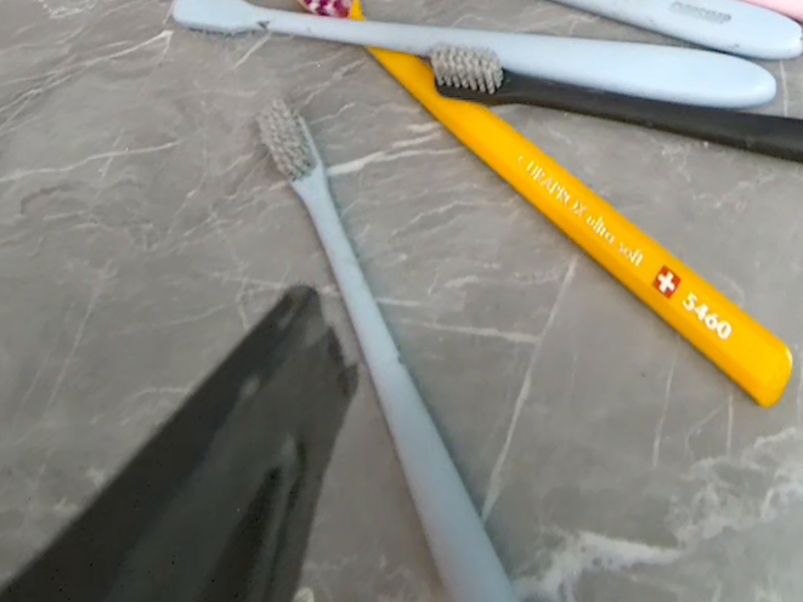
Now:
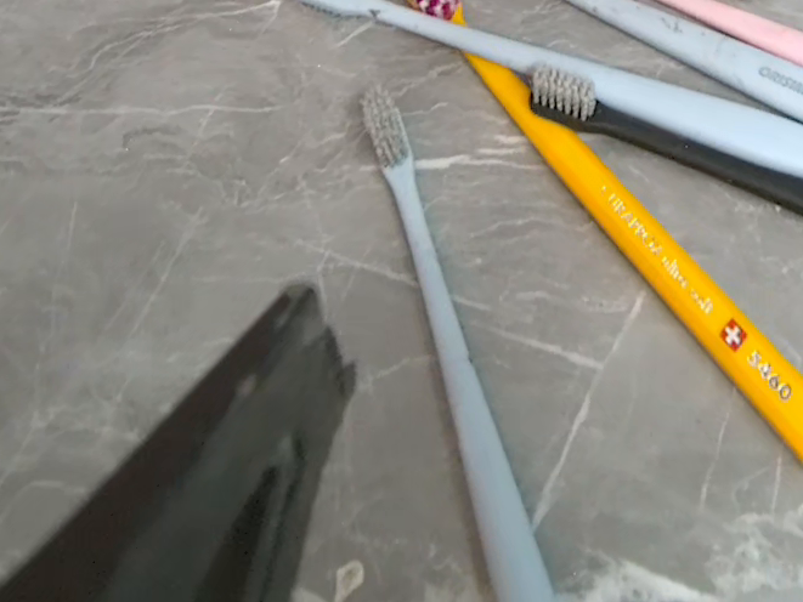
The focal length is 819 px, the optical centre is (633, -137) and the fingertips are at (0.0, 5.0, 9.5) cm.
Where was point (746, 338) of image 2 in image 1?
[681, 282]
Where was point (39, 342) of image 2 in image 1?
out of view
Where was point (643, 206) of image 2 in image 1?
[564, 170]
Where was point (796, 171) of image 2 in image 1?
[717, 102]
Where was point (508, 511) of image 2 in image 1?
[454, 507]
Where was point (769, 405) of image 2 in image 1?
[712, 346]
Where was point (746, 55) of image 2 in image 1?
out of view
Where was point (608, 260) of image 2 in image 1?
[536, 230]
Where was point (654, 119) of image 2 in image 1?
[566, 78]
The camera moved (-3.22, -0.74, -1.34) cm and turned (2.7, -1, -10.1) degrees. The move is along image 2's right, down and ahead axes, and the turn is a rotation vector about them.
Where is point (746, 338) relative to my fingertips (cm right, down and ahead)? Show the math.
Same point in image 1: (681, 282)
Lens distortion: small
With the camera's turn undone = (681, 282) rotated by (-2.7, 1, 10.1) degrees = (617, 335)
Shift in x = 617 − 746 = -129 px
Pixels from centre = 617 − 633 = -16 px
Depth = (focal length × move right − pixels from centre × move ahead) ÷ shift = (819 × (-3.22) − (-16) × (-1.34)) ÷ (-129) = (-2637.18 − 21.44) ÷ (-129) = -2658.62 ÷ (-129) = 20.6 cm
Right of the camera ≈ 2.9 cm
Down from the camera ≈ 11.2 cm
Offset = (right, down, depth) − fingertips = (2.9, 11.2, 20.6) − (0.0, 5.0, 9.5) = (2.9, 6.2, 11.1) cm
Between the fingers? no
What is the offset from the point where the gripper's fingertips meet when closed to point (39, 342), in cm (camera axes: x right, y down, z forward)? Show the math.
Same point in image 1: out of view, so can't triangulate
Estimated depth ≈ 21.9 cm
Right of the camera ≈ -15.9 cm
Down from the camera ≈ 12.0 cm
Offset = (right, down, depth) − fingertips = (-15.9, 12.0, 21.9) − (0.0, 5.0, 9.5) = (-15.9, 7.0, 12.4) cm
Between the fingers? no
